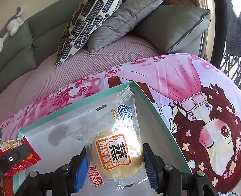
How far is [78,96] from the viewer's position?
0.857 feet

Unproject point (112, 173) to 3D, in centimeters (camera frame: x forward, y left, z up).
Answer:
(8.4, 0.7, -6.6)

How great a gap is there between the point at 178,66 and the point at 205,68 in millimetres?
89

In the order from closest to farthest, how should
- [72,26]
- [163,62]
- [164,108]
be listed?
[164,108], [163,62], [72,26]

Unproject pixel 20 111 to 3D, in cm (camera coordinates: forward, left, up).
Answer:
(30.5, 37.5, -3.2)

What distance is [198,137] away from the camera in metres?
0.139

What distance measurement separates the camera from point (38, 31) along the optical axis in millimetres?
675

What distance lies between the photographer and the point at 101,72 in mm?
310

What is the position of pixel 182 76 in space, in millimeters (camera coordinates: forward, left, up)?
(238, -145, 54)

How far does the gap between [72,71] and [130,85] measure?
0.247m

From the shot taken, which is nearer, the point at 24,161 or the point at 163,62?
the point at 24,161

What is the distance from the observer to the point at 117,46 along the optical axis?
1.362ft

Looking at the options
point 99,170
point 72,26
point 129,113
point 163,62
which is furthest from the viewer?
point 72,26

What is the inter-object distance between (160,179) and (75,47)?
1.584 ft

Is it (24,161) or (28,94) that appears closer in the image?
(24,161)

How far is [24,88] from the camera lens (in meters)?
0.432

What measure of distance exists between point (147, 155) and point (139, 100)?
0.123 metres

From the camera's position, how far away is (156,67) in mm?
279

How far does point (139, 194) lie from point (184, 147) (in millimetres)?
92

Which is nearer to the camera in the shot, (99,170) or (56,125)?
(99,170)

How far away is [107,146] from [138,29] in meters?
0.500

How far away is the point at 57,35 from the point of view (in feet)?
2.245

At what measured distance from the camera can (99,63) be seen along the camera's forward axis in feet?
1.184
